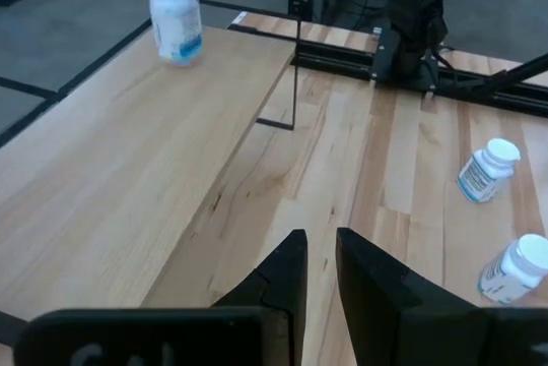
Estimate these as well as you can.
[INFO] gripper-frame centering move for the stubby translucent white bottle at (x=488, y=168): 247 millimetres to the right, 68 millimetres down.
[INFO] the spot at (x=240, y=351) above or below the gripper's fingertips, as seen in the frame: Below.
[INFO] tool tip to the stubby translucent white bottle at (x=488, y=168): 404 millimetres.
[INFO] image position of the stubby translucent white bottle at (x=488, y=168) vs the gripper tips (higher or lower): Higher.
